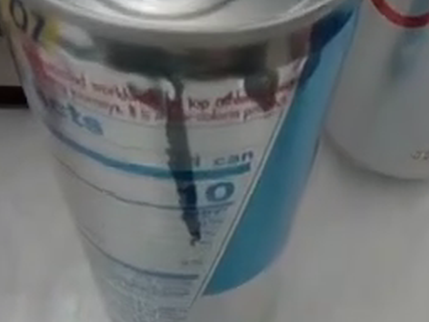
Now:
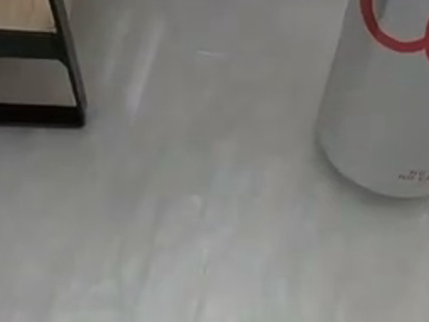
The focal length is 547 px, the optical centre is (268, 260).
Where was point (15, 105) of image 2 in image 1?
[15, 87]
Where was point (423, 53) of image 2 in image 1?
out of view
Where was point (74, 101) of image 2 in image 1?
hidden
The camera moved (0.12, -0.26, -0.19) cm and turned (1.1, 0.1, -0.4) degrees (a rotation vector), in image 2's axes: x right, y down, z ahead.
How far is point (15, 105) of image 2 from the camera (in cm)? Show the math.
Match in image 1: (15, 87)
Lens distortion: small
Corrected for the turn = (15, 87) rotated by (-1.1, -0.1, 0.4) degrees = (17, 97)
Disparity in y = 97 − 105 = -8 px, too small to triangulate
Estimated depth ≈ 21.2 cm
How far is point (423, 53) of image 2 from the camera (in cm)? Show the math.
Match in image 1: out of view, so can't triangulate
Estimated depth ≈ 15.5 cm
